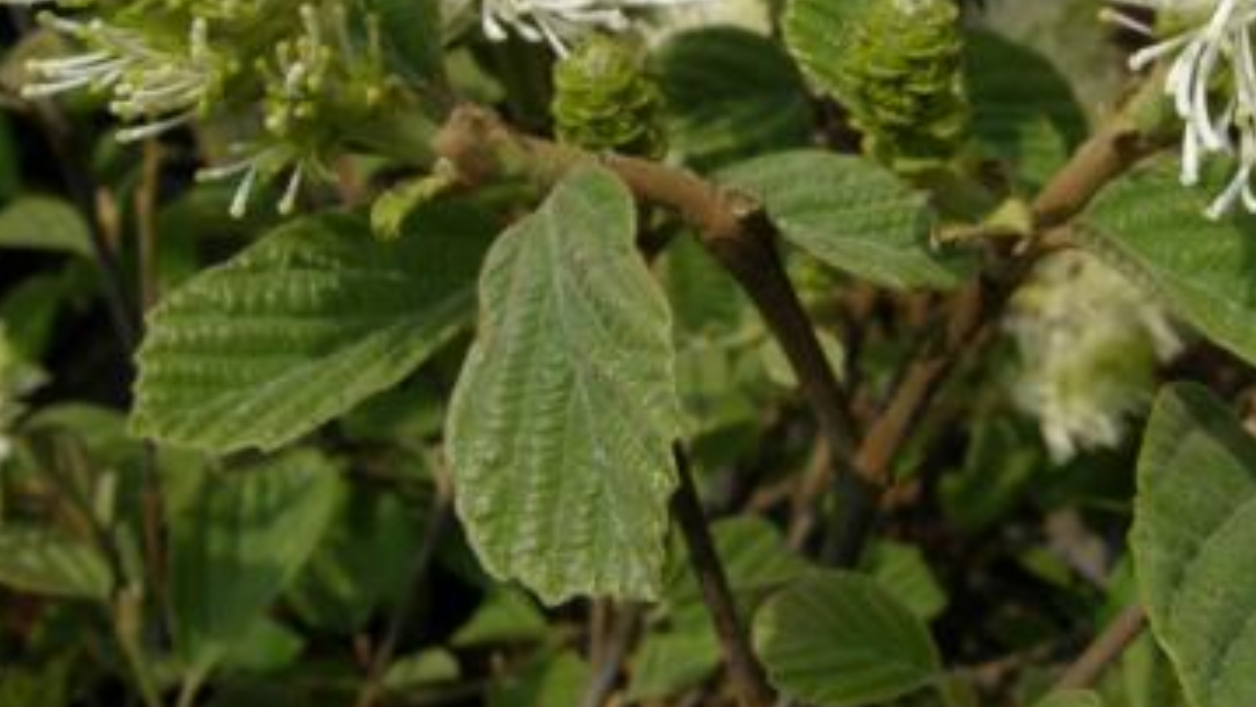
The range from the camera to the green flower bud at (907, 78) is 228 mm.
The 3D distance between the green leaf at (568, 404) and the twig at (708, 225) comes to 17 mm.
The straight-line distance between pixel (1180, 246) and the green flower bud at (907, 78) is 24 mm.
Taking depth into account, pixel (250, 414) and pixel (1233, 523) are 69 mm apart.
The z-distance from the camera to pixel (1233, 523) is 219 mm.
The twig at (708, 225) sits 221 mm from the camera.
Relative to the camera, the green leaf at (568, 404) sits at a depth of 210 mm.
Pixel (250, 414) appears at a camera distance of 219 mm.
